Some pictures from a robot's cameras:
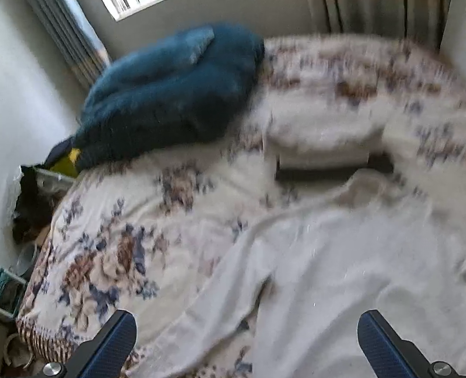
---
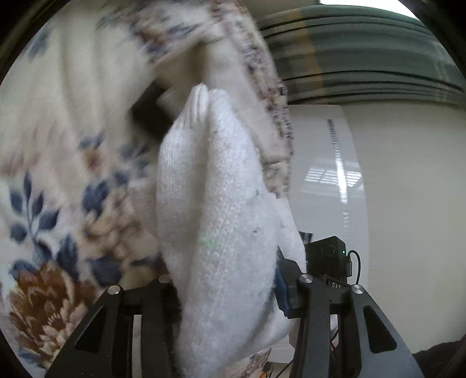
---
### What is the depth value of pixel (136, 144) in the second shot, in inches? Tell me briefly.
About 7 inches.

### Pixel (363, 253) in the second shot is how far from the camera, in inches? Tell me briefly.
It's 31 inches away.

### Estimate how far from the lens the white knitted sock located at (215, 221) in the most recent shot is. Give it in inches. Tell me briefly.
About 3 inches.

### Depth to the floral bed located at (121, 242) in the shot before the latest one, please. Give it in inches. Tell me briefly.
That's 31 inches.

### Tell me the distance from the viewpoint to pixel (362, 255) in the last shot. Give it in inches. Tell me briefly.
Looks like 31 inches.

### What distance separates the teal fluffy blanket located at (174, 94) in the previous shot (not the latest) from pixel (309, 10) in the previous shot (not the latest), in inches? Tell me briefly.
It's about 47 inches.

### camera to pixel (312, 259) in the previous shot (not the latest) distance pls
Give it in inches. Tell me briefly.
Roughly 22 inches from the viewpoint.

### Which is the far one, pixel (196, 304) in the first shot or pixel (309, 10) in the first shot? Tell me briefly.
Pixel (309, 10) in the first shot is farther.

